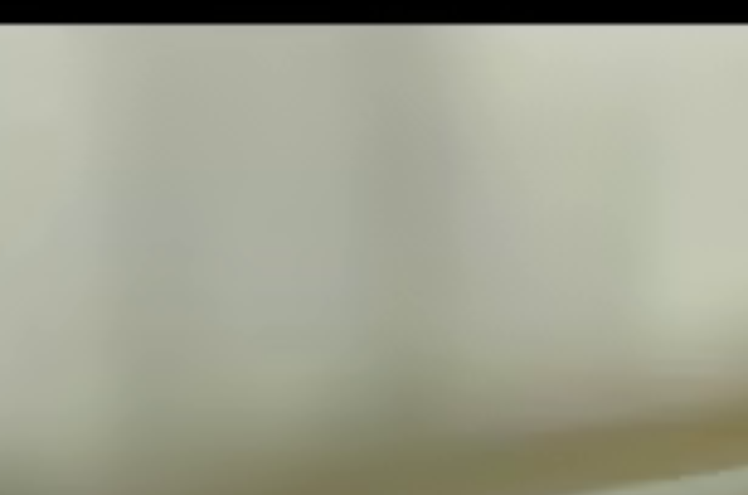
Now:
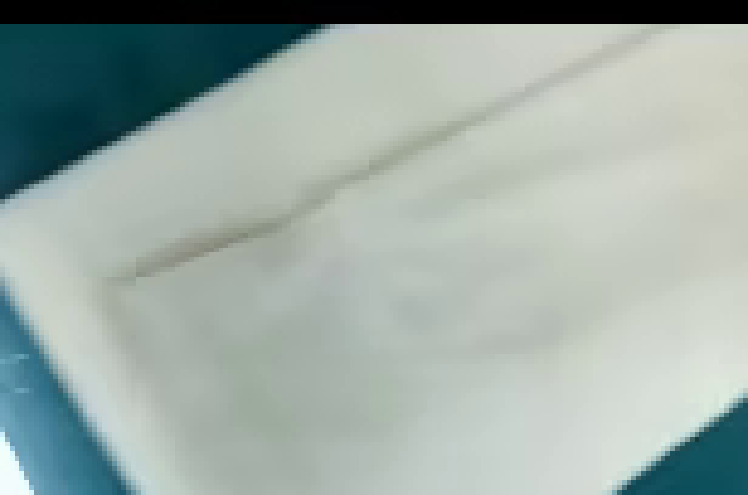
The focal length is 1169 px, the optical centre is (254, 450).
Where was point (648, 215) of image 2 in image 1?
out of view
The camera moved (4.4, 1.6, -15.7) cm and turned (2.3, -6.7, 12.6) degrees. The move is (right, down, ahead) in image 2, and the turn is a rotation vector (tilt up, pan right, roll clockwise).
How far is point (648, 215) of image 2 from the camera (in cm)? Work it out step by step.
In image 1: out of view, so can't triangulate
Depth by eye ≈ 37.4 cm
